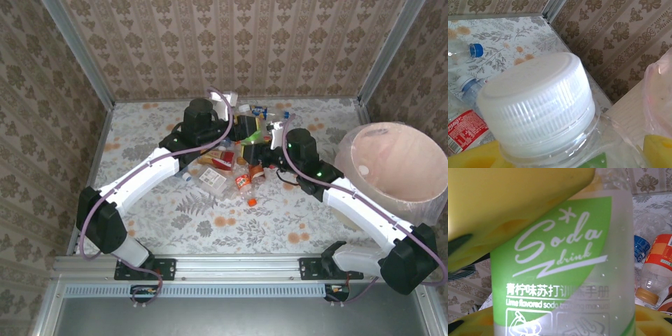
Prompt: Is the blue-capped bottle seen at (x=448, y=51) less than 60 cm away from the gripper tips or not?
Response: Yes

